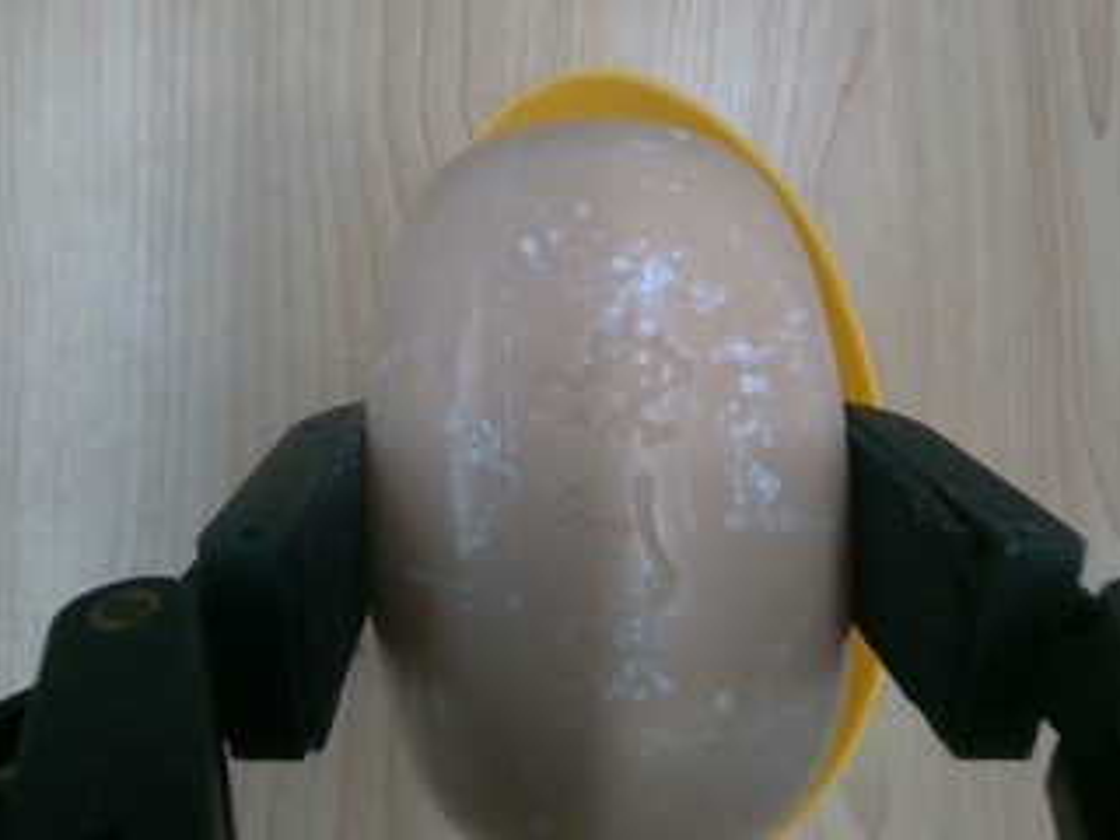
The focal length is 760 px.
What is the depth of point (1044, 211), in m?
0.18
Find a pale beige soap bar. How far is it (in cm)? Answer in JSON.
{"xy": [607, 439], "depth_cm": 7.6}
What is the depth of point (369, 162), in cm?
18.0
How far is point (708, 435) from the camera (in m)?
0.08
